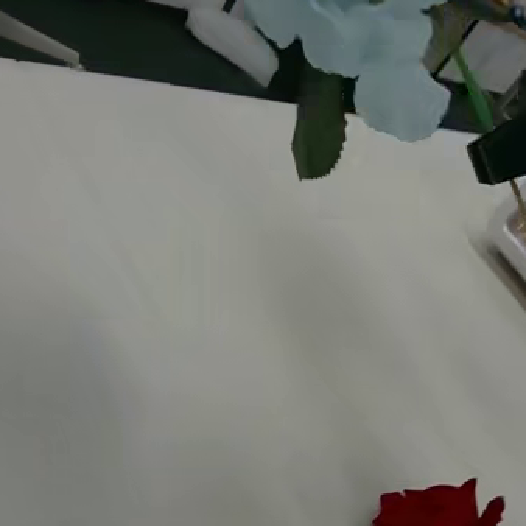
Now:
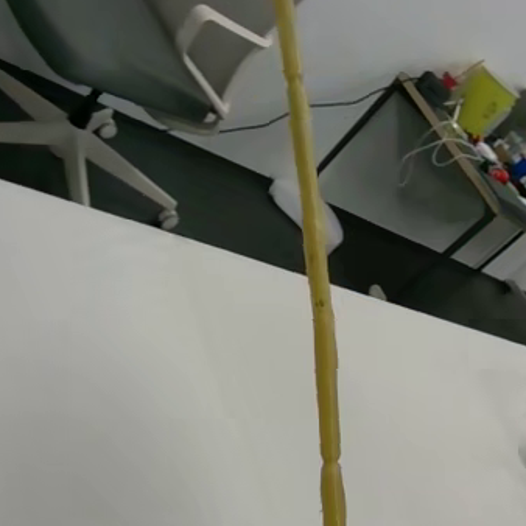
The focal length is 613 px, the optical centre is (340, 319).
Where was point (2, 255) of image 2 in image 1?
out of view
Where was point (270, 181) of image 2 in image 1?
[184, 13]
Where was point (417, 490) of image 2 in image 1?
[354, 297]
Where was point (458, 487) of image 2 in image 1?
[402, 287]
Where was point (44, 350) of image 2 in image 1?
out of view
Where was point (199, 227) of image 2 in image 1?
hidden
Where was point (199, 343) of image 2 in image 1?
[61, 177]
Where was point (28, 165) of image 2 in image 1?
out of view
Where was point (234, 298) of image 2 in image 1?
[101, 122]
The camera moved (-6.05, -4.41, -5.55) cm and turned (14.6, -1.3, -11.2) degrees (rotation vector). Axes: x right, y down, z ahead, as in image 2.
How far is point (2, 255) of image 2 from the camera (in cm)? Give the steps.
Same point in image 1: out of view, so can't triangulate
Depth by eye ≈ 42.9 cm
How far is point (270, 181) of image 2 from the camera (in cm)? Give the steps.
Same point in image 1: (184, 13)
Lens distortion: small
With the camera's turn undone = (184, 13) rotated by (-14.6, 1.3, 11.2) degrees = (254, 169)
Shift in x = 254 - 270 = -16 px
Pixels from centre = 254 - 340 = -86 px
Depth = (focal length * move right - pixels from centre * move ahead) / shift = (613 * (-6.05) - (-86) * (-5.55)) / (-16) = (-3708.65 - 477.3) / (-16) = -4185.95 / (-16) = 261.6 cm
